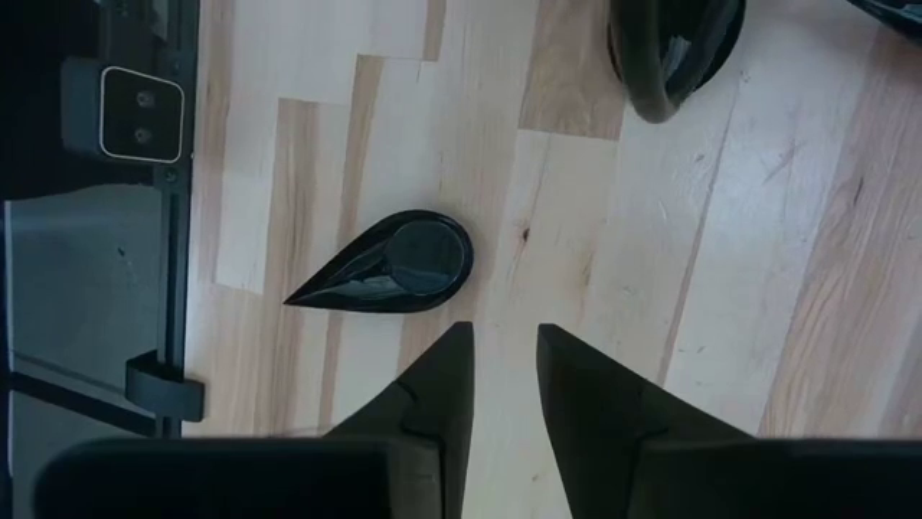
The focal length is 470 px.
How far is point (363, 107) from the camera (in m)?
0.239
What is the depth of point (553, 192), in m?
0.220
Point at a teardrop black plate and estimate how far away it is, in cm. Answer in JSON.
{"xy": [388, 267], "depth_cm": 23.5}
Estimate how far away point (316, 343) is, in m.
0.267
